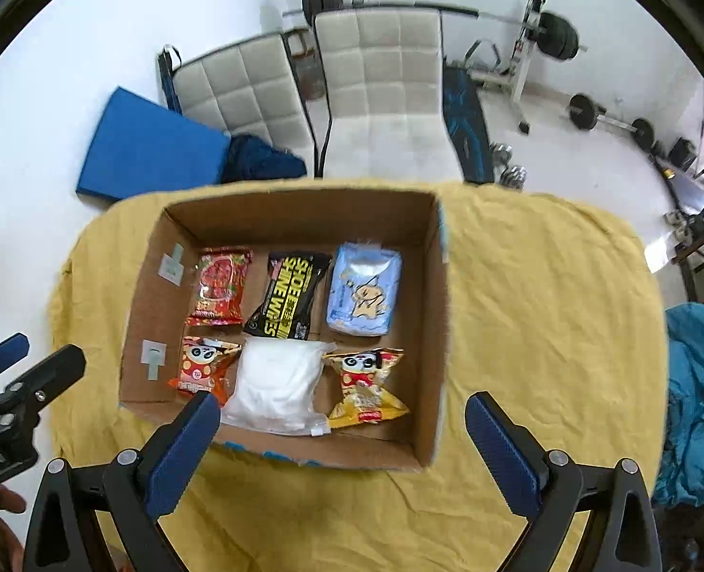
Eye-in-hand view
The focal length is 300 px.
Depth reading at the point at column 320, row 242? Report lengths in centimetres. A rough figure will do. Its depth is about 39 centimetres.
Work out how far the point at column 377, row 360 is from the camera's viewpoint. Report lengths in centimetres. A rough figure will do. It's 29 centimetres away.
Along the viewing direction, how far away is the point at column 120, row 399? Report lengths in centimetres. A rough figure will do. Maybe 24 centimetres.
